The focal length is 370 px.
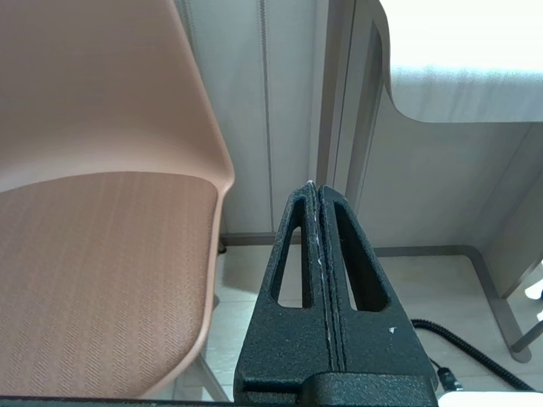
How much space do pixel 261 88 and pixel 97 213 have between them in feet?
1.28

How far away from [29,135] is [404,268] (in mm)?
949

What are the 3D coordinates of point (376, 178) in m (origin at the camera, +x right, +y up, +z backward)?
(0.250, 0.060, -0.871)

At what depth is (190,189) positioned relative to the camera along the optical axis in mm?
550

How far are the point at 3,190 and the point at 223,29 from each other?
17.19 inches

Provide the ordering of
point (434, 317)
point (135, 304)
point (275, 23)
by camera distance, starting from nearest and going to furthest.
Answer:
point (135, 304) → point (275, 23) → point (434, 317)

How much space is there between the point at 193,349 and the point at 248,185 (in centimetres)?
59.0

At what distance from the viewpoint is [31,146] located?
0.55m

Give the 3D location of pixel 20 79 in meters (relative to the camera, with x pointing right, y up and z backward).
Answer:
(-0.328, 0.161, -0.487)

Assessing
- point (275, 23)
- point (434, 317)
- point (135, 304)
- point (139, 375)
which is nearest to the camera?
point (139, 375)

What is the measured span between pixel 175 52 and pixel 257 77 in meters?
0.25

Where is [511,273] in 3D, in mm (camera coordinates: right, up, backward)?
(650, -190, -969)

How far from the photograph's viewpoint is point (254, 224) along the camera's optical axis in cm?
103.8

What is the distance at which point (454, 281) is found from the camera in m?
1.04

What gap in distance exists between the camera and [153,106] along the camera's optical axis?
539mm

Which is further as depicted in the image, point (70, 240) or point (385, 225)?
point (385, 225)

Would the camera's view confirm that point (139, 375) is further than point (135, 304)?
No

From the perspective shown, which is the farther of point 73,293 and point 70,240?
point 70,240

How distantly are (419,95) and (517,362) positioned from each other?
93.4cm

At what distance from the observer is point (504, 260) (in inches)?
38.67

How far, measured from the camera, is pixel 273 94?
740 mm

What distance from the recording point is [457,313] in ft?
3.21

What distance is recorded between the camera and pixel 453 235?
1.05 metres
